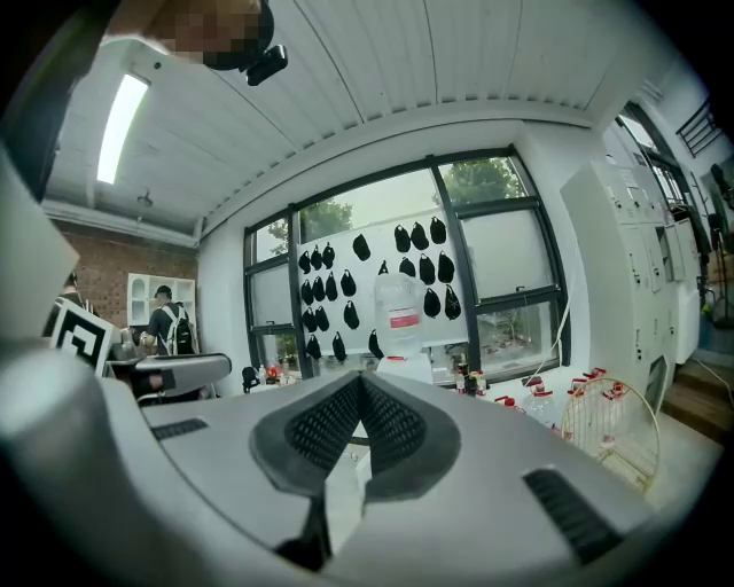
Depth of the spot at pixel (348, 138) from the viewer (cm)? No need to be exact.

133 cm.

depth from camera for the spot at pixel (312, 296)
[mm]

1829 mm.

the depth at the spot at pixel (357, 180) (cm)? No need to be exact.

172 cm.

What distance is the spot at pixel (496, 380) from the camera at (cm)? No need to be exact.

118 cm.

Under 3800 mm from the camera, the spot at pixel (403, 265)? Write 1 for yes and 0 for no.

1

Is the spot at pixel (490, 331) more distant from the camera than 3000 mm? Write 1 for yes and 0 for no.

0

